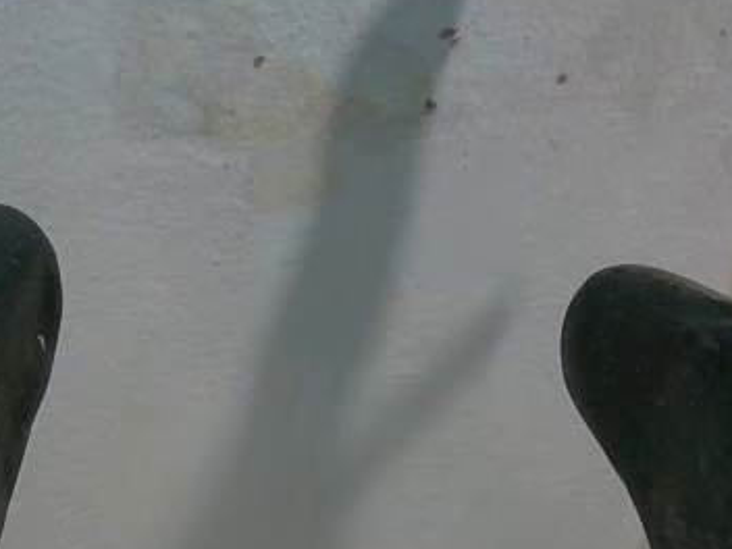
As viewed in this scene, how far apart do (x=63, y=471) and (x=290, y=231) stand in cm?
13.7

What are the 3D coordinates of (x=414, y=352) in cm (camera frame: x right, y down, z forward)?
(2.0, 3.3, 36.4)

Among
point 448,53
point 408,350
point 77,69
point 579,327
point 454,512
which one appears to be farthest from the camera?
point 454,512

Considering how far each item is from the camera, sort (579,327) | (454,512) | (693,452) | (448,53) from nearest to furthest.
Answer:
(693,452) → (579,327) → (448,53) → (454,512)

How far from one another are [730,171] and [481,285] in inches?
4.56

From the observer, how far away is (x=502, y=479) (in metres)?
0.428

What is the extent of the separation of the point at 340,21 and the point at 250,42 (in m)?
0.031

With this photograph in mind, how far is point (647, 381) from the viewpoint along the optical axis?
0.090 m

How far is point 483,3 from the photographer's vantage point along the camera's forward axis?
0.289 m

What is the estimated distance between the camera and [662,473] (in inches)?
3.42

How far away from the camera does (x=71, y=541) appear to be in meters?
0.354

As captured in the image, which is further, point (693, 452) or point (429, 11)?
point (429, 11)

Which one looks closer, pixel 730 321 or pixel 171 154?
pixel 730 321

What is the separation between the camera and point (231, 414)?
0.349 metres

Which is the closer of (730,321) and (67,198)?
(730,321)

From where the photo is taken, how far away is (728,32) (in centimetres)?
33.0

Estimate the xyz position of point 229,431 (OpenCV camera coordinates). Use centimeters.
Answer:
(-5.7, 6.6, 35.3)

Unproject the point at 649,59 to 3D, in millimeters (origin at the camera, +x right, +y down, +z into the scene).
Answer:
(106, -81, 324)

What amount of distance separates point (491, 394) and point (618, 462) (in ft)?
0.984

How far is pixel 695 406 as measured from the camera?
8.1cm

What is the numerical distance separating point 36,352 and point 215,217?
211mm

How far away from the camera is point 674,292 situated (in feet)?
0.312

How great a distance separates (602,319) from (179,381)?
0.254 meters
